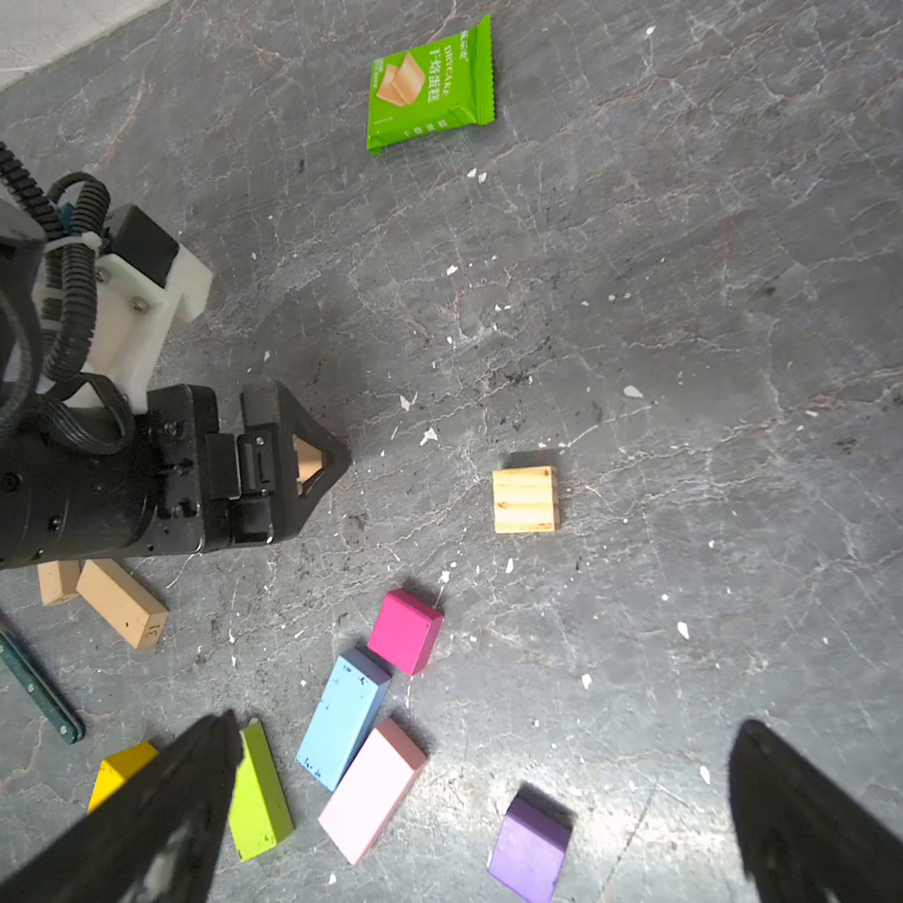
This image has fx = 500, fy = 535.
To get the pink bar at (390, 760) closer to the gripper, should someone slide it right or left in the camera image?
A. left B. right
Answer: B. right
If the gripper swept sideways toward the pink bar, which of its sides, right or left, would the gripper reach first, as seen from the camera?
A. left B. right
Answer: B. right
If the photo were flipped upside down, which of the pink bar or the small tan cube at (525, 491) would end up nearer the top edge?
A. the small tan cube B. the pink bar
Answer: B. the pink bar
